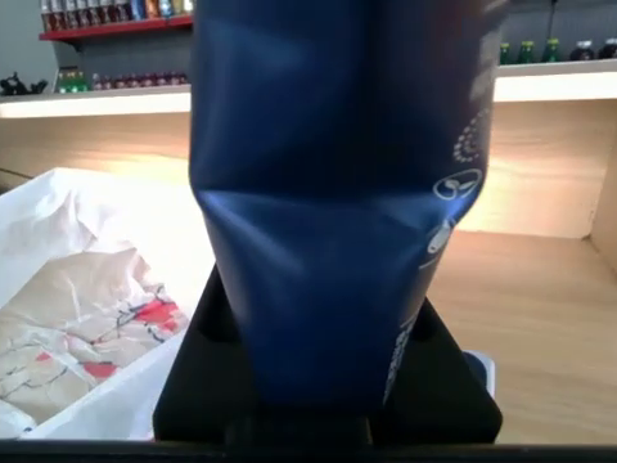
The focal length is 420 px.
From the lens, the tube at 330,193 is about 0.049 m away.
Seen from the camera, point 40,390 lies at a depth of 0.285 m.
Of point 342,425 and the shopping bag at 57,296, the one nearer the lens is point 342,425.
